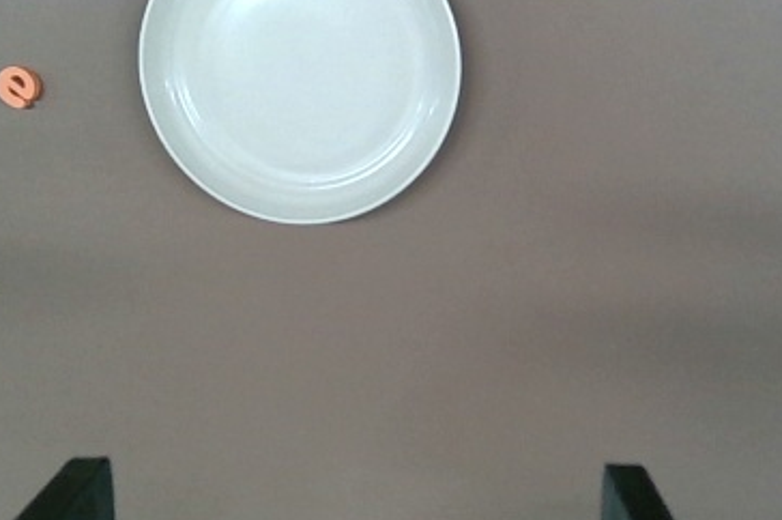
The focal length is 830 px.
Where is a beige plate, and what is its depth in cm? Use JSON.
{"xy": [301, 61], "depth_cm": 53.2}
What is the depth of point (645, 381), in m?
0.58
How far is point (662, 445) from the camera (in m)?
0.59
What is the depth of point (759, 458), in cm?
59.0
